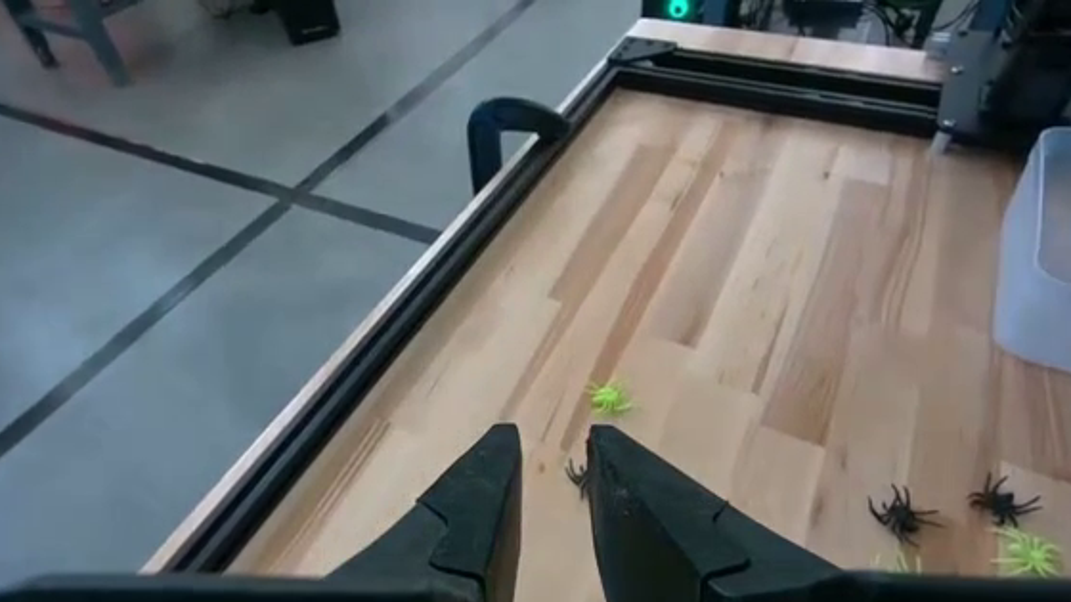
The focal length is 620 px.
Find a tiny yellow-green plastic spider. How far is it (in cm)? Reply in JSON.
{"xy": [1031, 555], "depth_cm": 31.2}
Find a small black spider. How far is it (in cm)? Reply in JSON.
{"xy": [989, 499], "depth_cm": 33.3}
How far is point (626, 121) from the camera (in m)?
0.629
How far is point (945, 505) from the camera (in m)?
0.335
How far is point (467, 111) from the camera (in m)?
2.529
